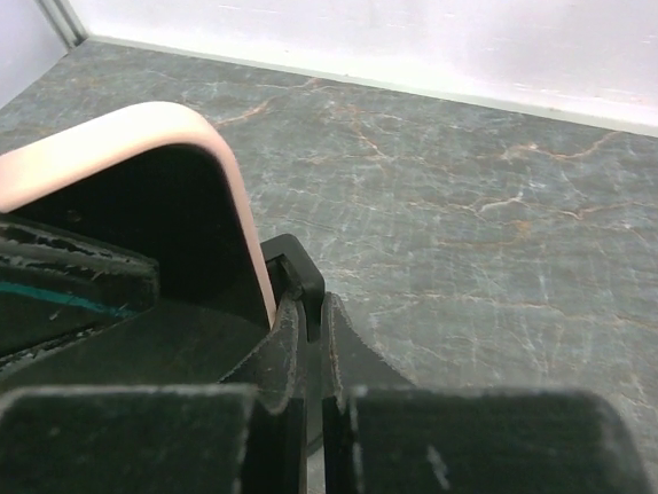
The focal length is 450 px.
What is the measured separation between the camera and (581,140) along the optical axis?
0.401m

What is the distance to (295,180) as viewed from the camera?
1.370ft

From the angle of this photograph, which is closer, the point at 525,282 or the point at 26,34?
the point at 525,282

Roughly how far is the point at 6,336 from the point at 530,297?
316 mm

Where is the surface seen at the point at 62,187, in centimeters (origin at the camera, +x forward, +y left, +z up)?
(7.0, 4.2, 0.9)

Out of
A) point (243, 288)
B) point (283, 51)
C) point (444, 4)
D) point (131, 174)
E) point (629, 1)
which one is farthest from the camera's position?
point (283, 51)

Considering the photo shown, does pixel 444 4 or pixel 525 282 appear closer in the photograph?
pixel 525 282

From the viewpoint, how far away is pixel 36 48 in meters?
0.644

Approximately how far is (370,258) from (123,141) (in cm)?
29.3

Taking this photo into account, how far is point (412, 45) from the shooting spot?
1.519ft

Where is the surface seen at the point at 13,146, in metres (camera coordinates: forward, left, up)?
(0.510, 0.366, 0.117)

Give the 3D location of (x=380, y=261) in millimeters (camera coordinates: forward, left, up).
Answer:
(354, -40, -12)

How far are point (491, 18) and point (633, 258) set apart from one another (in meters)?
0.246

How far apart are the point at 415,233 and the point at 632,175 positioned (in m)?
0.188

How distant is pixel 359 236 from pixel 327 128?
14.1 centimetres

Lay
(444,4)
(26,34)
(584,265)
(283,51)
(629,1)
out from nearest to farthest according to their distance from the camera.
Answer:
(584,265) < (629,1) < (444,4) < (283,51) < (26,34)

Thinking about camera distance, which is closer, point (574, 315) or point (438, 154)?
point (574, 315)

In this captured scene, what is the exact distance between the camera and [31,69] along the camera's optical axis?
2.120ft

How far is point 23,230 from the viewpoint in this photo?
0.228 feet

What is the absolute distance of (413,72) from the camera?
48.0 cm

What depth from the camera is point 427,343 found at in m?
0.312

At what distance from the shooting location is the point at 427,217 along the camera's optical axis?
37.4 centimetres

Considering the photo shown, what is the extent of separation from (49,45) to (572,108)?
0.714 meters
